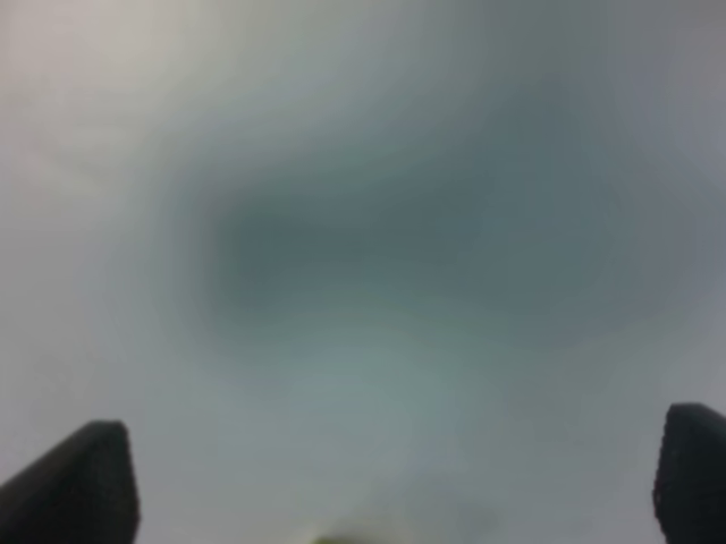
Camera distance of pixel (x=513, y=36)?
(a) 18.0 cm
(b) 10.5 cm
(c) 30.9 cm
(a) 18.0 cm
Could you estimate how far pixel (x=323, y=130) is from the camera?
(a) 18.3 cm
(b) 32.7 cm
(a) 18.3 cm
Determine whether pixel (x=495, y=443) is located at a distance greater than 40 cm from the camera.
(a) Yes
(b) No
(b) No
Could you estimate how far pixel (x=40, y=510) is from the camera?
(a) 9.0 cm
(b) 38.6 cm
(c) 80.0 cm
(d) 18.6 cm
(a) 9.0 cm
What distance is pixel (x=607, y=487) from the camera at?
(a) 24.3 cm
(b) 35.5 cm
(a) 24.3 cm
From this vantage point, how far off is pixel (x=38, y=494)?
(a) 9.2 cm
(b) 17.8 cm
(a) 9.2 cm
